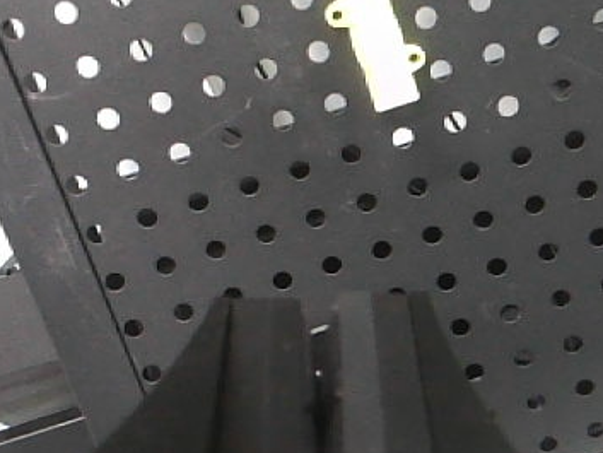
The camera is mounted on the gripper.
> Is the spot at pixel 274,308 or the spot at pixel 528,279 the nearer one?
The spot at pixel 274,308
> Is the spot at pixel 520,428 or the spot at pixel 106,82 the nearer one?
The spot at pixel 106,82
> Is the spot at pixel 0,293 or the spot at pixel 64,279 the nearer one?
The spot at pixel 64,279
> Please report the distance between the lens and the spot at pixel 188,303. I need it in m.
0.250 metres
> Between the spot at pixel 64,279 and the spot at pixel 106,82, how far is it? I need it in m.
0.058 metres
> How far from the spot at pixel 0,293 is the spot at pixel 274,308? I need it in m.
0.236 metres
